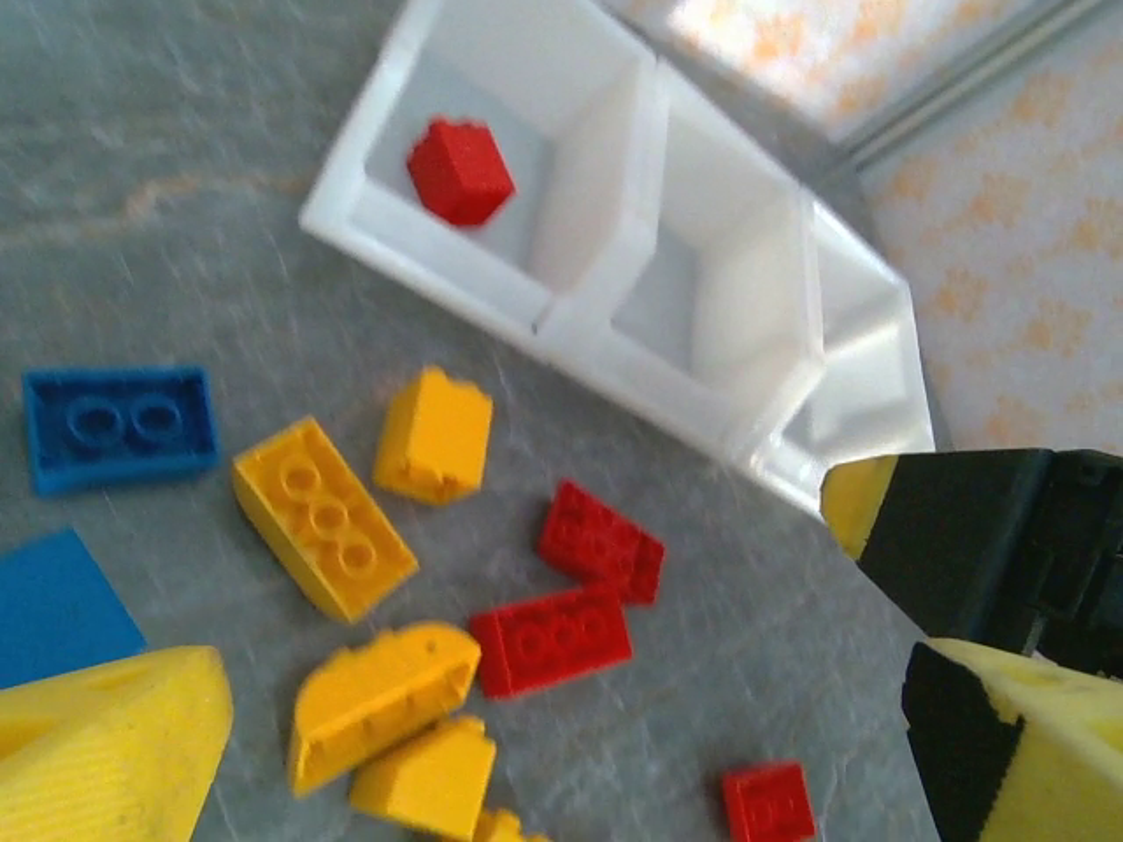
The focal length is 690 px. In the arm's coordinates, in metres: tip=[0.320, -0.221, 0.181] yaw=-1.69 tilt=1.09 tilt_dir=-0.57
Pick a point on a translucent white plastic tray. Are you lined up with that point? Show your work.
Translucent white plastic tray: at (588, 167)
Where the gripper would land if it went straight down: (224, 731)
Error right in the picture ≈ 0.109 m
Error up in the picture ≈ 0.263 m
Picture right, in the arm's axes = (cos(yaw), sin(yaw)) = (cos(-1.69), sin(-1.69)) = (-0.119, -0.993)
Picture up, in the arm's axes = (-sin(yaw), cos(yaw)) = (0.993, -0.119)
Move = error right × picture right + error up × picture up = 0.109 × (-0.119, -0.993) + 0.263 × (0.993, -0.119) = (0.248, -0.140) m
Target = tip + move = (0.320, -0.221) + (0.248, -0.140) = (0.568, -0.361) m
Length of the move = √(0.248² + (-0.140)²) = 0.285 m
Lined up (within 0.02 m)? 0.285 ≥ 0.02, so no
